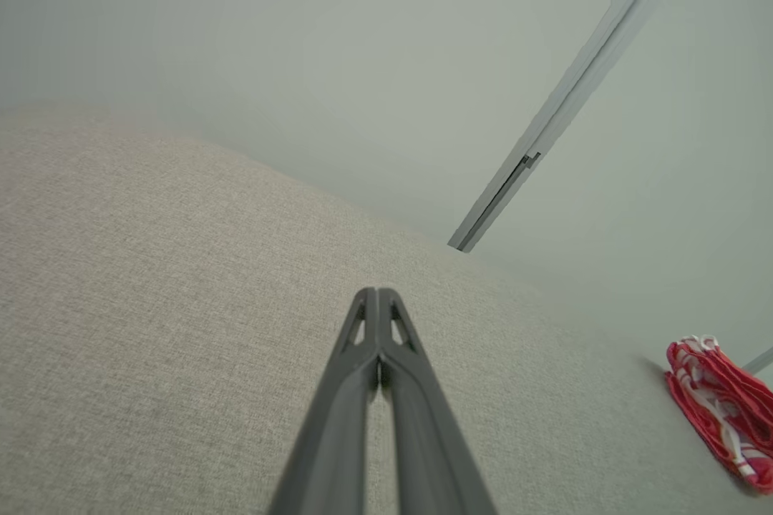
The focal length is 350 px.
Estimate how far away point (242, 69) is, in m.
0.600
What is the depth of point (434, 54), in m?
0.600
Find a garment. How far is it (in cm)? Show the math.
Pixel: (744, 421)
Endpoints: (717, 459), (772, 393)
Span in pixels = √((772 - 717)² + (459 - 393)²) = 86 px
True span ≈ 9.2 cm
Distance = focal length · true span / span in pixels = 350 · 9.2 / 86 = 37.4 cm
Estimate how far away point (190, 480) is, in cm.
15.2
